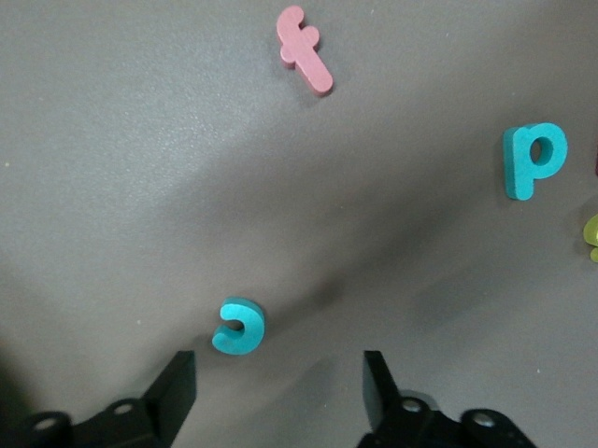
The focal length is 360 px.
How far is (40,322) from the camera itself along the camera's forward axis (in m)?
0.160

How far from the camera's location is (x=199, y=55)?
14.4cm

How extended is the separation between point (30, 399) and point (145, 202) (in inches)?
4.25

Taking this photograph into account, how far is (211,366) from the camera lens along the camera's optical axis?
17.0 cm

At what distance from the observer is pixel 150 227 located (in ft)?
0.510

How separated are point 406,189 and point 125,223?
0.123 meters

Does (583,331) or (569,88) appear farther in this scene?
(583,331)

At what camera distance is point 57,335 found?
0.161 meters

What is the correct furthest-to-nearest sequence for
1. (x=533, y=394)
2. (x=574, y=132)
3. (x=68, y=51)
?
1. (x=533, y=394)
2. (x=574, y=132)
3. (x=68, y=51)

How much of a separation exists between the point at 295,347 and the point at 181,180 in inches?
3.63

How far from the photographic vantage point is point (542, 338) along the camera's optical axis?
17.9 centimetres

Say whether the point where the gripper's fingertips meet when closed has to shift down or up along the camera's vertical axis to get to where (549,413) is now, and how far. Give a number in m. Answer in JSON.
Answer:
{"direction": "down", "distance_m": 0.035}

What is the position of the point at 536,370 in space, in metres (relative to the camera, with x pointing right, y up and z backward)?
(0.120, -0.072, -0.183)

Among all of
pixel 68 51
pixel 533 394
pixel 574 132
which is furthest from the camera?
pixel 533 394

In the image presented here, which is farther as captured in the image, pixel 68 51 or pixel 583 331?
pixel 583 331

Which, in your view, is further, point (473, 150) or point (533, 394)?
point (533, 394)

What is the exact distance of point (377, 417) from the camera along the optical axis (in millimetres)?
123

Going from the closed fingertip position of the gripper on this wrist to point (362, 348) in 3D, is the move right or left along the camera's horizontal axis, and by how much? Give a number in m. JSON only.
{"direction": "right", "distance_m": 0.039}

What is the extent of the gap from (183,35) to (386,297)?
14.2 centimetres

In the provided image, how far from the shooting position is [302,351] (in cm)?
17.1

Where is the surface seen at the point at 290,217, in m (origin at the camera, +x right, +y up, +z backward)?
(-0.005, 0.004, -0.159)

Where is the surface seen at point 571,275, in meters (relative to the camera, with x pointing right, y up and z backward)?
(0.131, -0.023, -0.174)

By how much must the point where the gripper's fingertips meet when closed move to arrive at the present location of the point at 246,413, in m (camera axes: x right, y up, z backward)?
(-0.017, -0.028, -0.011)

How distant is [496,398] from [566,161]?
0.399 feet

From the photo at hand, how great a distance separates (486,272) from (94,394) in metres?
0.193

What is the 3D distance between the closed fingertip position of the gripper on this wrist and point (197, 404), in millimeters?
47

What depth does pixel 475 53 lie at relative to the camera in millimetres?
151
